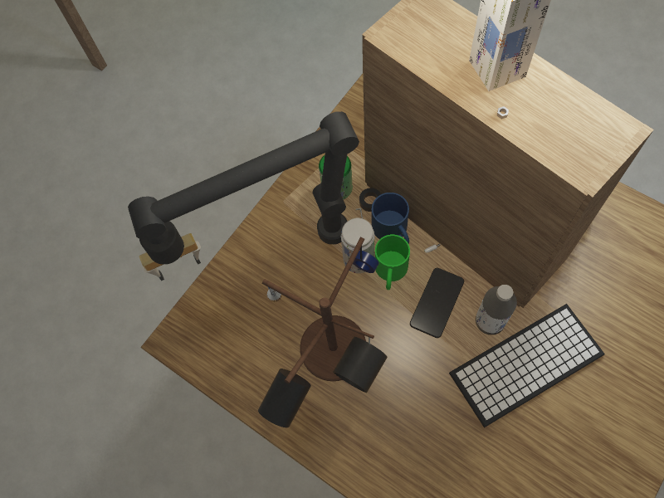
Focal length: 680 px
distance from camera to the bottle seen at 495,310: 1.3 meters.
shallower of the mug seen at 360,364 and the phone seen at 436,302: The mug.
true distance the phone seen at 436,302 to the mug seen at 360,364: 0.3 meters.
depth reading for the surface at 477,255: 1.4 meters.
